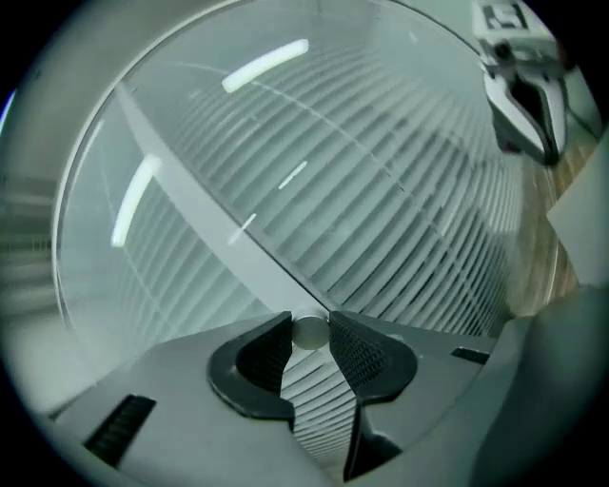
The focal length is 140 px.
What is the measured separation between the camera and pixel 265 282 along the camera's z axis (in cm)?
10.6

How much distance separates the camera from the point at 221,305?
141 millimetres

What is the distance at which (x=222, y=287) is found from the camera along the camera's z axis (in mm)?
141

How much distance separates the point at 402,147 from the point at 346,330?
0.715 ft

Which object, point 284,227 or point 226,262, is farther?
point 284,227

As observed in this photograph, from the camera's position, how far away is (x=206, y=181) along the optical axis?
145mm

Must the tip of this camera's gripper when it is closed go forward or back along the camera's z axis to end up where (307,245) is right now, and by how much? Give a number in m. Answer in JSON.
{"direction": "forward", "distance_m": 0.039}

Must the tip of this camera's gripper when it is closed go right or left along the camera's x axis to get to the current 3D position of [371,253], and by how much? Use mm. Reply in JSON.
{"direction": "right", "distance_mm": 63}

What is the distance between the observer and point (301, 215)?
0.487ft

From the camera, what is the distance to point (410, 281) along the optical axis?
5.97 inches

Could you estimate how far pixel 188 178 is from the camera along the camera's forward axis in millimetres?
104

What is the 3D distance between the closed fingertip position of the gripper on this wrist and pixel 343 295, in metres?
0.052

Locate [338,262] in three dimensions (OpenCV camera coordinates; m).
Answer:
(0.033, 0.021, 0.149)

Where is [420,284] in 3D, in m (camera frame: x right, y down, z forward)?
(0.144, 0.055, 0.152)

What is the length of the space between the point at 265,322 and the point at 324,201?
12.5 cm

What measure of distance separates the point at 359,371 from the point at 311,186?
16.3 centimetres

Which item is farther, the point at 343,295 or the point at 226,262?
the point at 343,295

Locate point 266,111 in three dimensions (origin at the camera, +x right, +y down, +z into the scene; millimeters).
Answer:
(-52, -170, 146)

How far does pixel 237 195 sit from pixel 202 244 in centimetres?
6.8

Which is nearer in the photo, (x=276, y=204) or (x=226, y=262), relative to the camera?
(x=226, y=262)

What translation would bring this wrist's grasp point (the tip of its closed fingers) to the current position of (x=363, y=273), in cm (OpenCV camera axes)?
(5.5, -1.9, 4.0)

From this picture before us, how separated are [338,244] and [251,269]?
0.089 metres

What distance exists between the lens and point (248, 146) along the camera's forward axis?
5.76 inches

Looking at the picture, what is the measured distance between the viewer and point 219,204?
0.107m

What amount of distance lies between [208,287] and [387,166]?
254 millimetres
